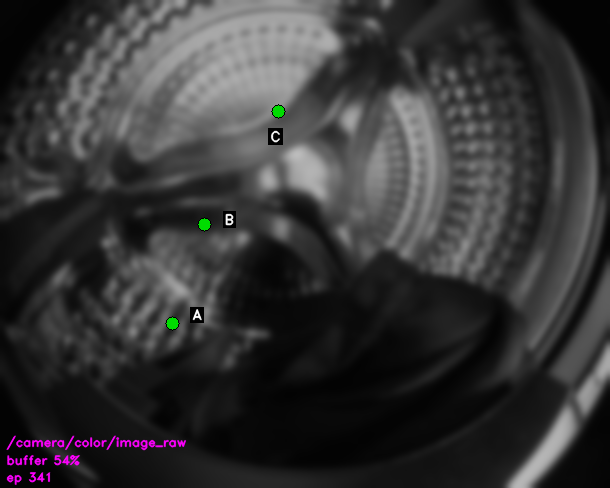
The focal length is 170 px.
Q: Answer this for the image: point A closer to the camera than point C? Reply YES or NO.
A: NO
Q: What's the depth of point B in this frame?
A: approximately 16.9 centimeters
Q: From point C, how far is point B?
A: approximately 14.2 centimeters
